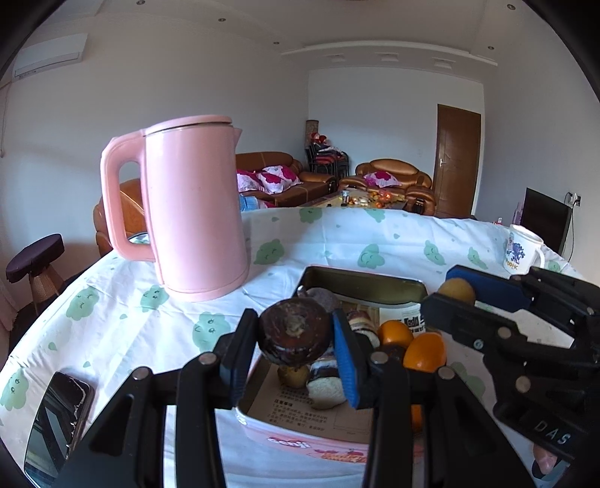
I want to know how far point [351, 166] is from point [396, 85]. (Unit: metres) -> About 1.968 metres.
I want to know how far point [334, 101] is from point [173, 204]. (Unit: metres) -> About 4.789 metres.
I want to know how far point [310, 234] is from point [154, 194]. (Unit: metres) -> About 0.268 metres.
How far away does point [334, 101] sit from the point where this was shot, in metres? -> Depth: 3.798 metres.
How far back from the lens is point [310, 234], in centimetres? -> It's 40.9 centimetres away.
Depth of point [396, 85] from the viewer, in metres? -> It's roughly 3.069 metres from the lens.
